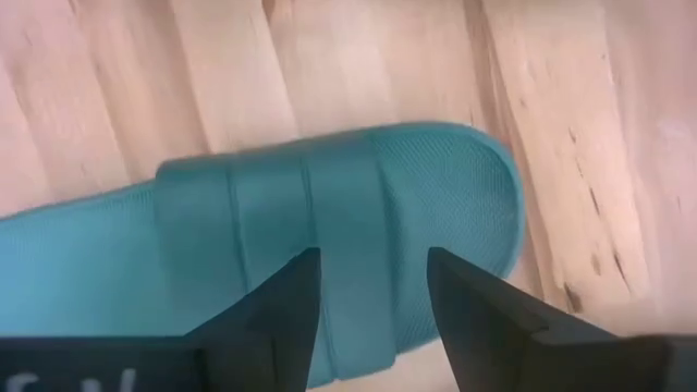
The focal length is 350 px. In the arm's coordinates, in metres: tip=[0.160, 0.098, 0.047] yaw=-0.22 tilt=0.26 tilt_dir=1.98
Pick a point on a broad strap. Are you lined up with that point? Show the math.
Broad strap: pixel (354, 207)
Going straight down, the gripper lands at: (383, 240)
Offset right in the image ≈ -0.010 m
Offset up in the image ≈ 0.013 m
Image right, in the arm's axes = (cos(yaw), sin(yaw)) = (cos(-0.22), sin(-0.22)) = (0.976, -0.218)
Image up, in the arm's axes = (-sin(yaw), cos(yaw)) = (0.218, 0.976)
Move = offset right × image right + offset up × image up = -0.010 × (0.976, -0.218) + 0.013 × (0.218, 0.976) = (-0.007, 0.015) m
New position = tip + move = (0.160, 0.098) + (-0.007, 0.015) = (0.153, 0.113) m
Distance to move = √((-0.007)² + 0.015²) = 0.017 m
Lined up (within 0.02 m)? 0.017 < 0.02, so yes
